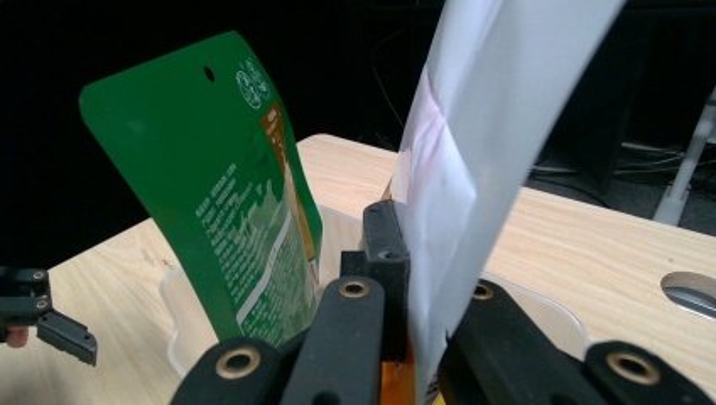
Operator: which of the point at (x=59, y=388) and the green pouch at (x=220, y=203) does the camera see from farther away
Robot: The point at (x=59, y=388).
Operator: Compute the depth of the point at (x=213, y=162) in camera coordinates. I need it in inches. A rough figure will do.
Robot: 6 inches.
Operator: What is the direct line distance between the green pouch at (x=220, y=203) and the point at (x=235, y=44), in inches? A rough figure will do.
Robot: 4 inches.
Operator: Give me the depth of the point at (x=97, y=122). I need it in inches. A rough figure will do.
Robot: 4 inches.
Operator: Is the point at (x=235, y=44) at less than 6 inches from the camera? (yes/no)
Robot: No.
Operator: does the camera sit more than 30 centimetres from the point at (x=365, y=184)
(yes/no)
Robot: Yes.
